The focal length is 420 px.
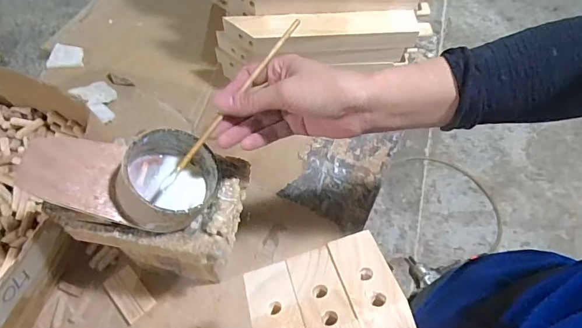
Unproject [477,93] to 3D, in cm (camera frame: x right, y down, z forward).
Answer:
(14.7, -5.6, 32.9)

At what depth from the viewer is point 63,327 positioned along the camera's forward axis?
0.486 m

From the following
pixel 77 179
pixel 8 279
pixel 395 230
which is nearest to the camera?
pixel 77 179

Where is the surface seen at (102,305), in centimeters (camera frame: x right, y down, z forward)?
(-22.6, 17.0, 50.1)

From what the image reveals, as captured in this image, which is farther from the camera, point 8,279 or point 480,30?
point 480,30

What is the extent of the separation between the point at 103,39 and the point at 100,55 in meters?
0.038

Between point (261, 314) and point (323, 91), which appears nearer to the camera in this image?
point (261, 314)

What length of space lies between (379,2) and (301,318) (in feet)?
1.572

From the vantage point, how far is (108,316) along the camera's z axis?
49.6 cm

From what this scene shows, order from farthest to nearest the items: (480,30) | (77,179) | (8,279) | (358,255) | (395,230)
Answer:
(480,30), (395,230), (8,279), (77,179), (358,255)

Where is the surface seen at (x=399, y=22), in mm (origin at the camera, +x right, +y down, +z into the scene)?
(153, -199, 589)

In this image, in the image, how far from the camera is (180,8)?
0.778 m

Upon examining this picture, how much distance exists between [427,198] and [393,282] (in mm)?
1323

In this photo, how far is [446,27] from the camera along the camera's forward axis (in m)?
1.945

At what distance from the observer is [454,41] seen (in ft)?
6.342

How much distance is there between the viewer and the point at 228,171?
0.435 meters

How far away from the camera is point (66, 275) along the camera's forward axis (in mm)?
507

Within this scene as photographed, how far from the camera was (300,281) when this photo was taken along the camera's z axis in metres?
0.268

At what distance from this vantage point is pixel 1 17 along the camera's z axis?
1920mm

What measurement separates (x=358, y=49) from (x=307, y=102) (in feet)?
1.008

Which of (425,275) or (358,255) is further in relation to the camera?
(425,275)

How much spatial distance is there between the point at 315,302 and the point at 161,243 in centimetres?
18.3

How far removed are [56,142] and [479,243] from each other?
1.376 m
